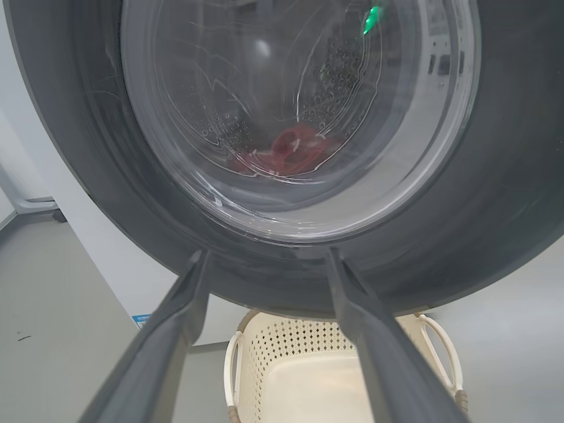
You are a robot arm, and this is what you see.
Input: Give me the range from the camera to the washing machine at pixel (106,246). No need to be exact. Reply in plain English.
Output: 351 mm or so.
Input: Give me the range from the camera to the point at (148,267). No need to be exact. Reply in plain English.
Output: 373 mm or so.
Input: Give me the range from the camera to the point at (321,378). No need to be exact. Reply in plain English.
Output: 450 mm or so.
